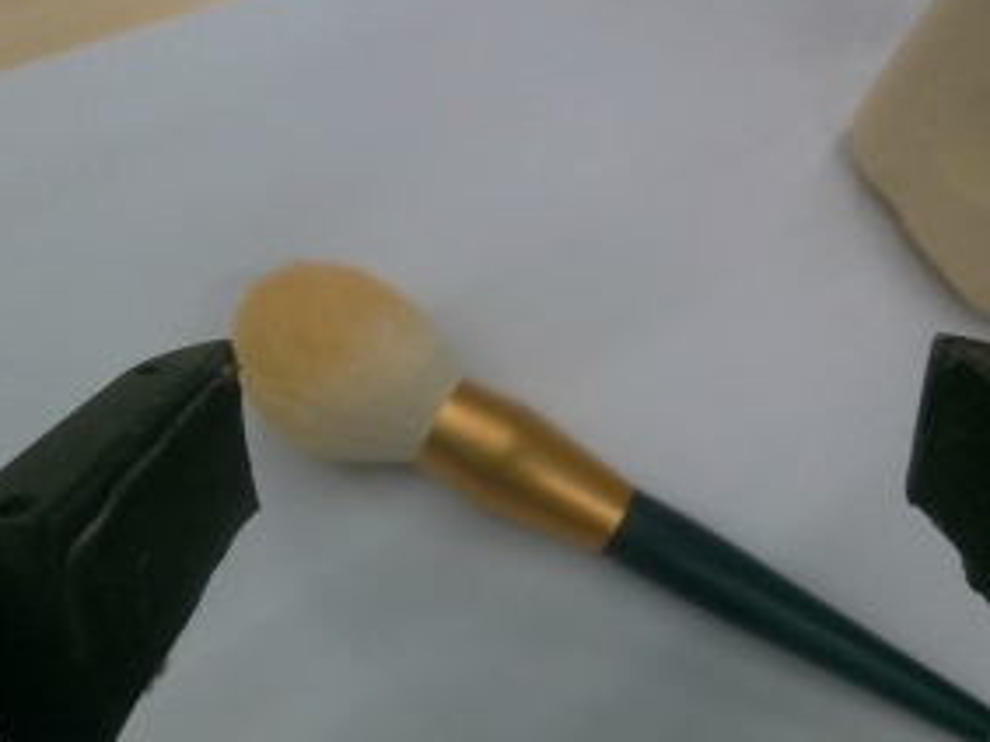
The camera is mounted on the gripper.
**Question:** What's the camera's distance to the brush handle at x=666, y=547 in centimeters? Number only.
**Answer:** 16.4

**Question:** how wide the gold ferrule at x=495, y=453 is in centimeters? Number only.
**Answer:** 2.2

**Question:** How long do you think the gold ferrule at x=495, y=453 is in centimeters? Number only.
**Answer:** 4.5

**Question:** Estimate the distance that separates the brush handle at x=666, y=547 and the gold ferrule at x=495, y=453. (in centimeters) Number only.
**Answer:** 4.3

